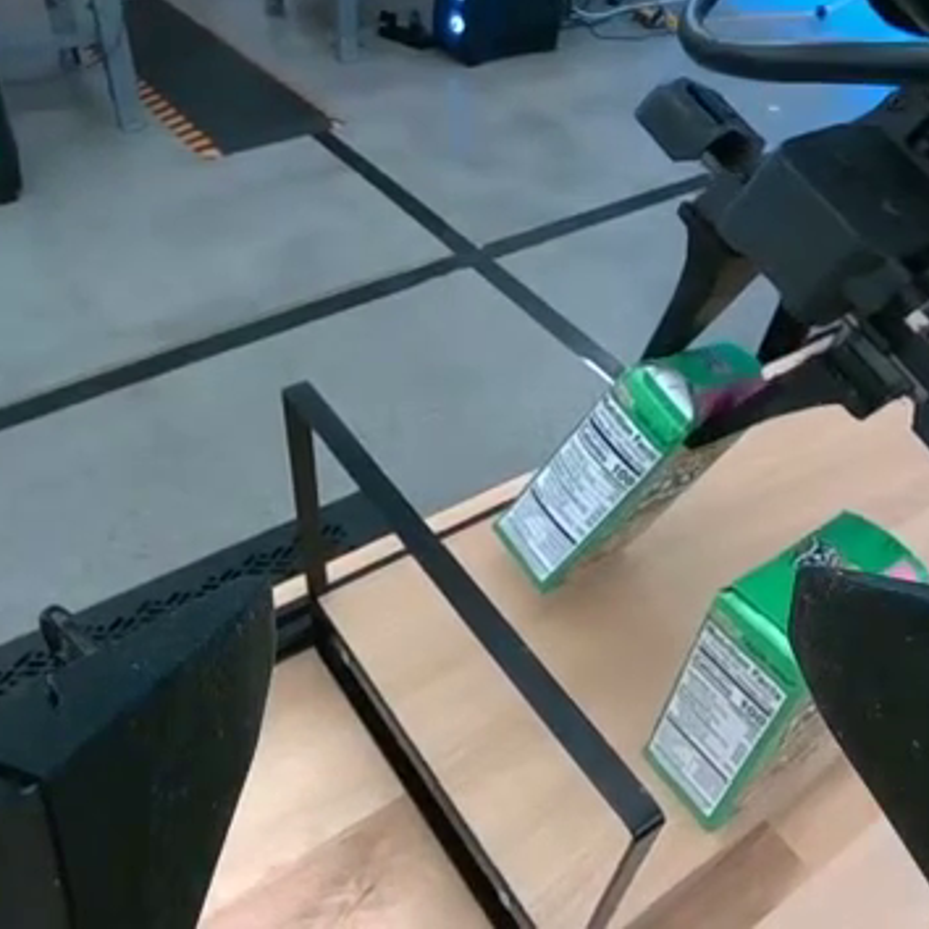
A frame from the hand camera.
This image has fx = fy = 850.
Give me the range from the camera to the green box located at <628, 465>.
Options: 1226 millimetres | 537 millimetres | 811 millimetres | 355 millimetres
355 millimetres
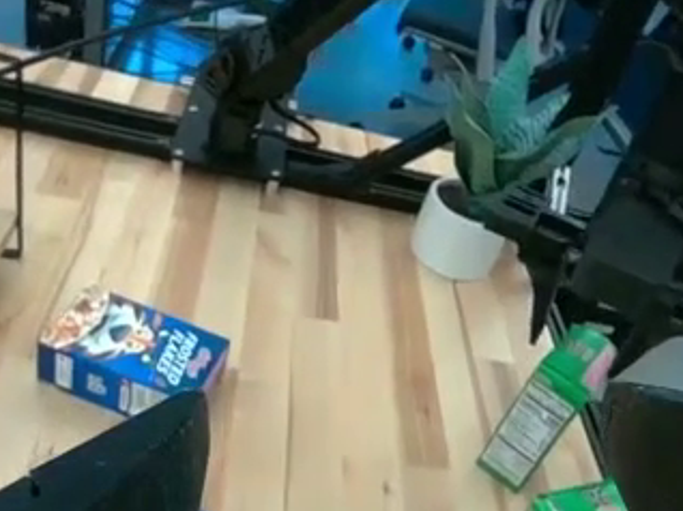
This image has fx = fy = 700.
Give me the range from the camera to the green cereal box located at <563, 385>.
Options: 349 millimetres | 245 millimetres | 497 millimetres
497 millimetres
